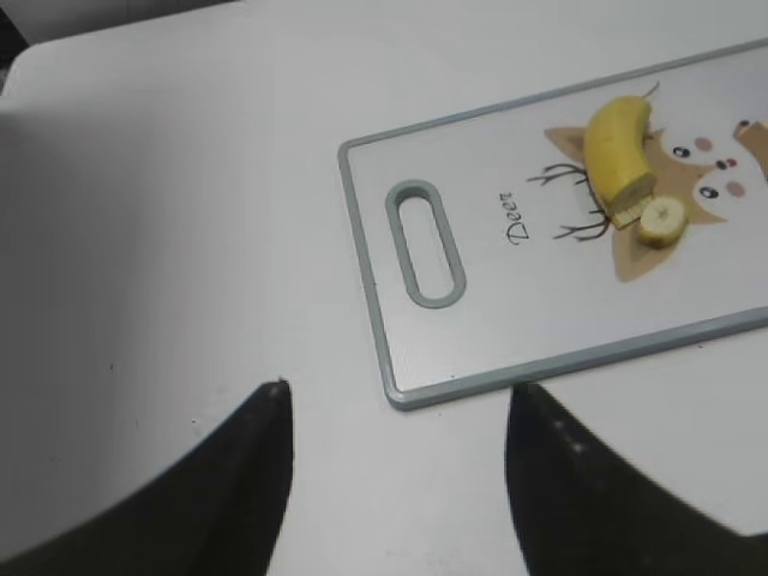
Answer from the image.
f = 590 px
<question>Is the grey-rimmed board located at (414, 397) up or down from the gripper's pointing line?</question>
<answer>down</answer>
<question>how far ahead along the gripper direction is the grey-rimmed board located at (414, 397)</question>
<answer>18.7 cm</answer>
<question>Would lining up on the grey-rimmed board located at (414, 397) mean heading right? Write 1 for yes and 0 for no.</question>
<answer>1</answer>
